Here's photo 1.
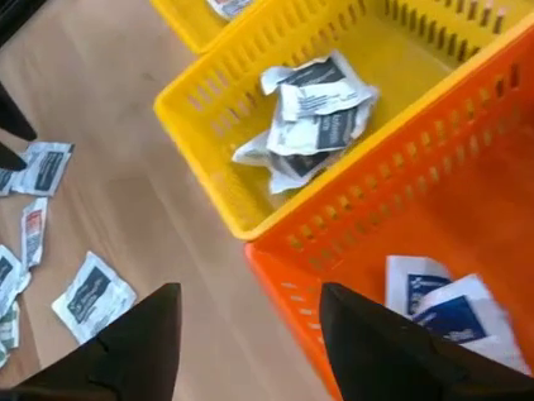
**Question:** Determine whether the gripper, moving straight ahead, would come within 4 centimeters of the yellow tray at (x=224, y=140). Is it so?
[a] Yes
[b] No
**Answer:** [a] Yes

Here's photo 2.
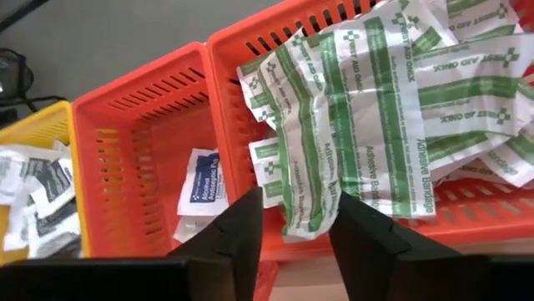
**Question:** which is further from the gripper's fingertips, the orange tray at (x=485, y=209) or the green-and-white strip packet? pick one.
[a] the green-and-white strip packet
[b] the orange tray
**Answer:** [b] the orange tray

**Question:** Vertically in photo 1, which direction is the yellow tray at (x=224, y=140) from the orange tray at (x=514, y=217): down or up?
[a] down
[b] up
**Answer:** [b] up

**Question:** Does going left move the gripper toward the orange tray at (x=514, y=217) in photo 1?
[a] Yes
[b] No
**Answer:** [b] No

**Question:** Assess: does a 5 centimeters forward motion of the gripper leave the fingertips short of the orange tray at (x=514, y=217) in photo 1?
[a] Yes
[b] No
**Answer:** [a] Yes

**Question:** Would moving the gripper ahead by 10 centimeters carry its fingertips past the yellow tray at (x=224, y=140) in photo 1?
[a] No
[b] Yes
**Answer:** [a] No

